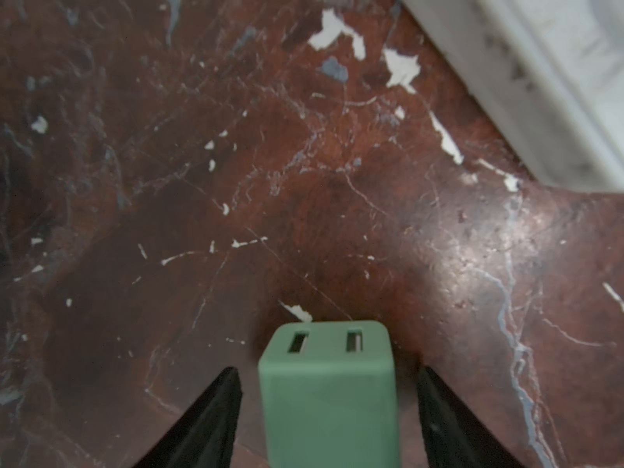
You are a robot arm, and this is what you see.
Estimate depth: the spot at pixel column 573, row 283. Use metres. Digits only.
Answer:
0.08
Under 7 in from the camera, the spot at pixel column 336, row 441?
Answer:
yes
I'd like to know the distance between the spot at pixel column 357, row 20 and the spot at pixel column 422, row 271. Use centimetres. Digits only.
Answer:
8
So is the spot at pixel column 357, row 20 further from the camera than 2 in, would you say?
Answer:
yes
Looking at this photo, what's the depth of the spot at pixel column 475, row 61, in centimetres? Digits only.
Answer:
6
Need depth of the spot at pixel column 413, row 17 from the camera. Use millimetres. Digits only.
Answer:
74
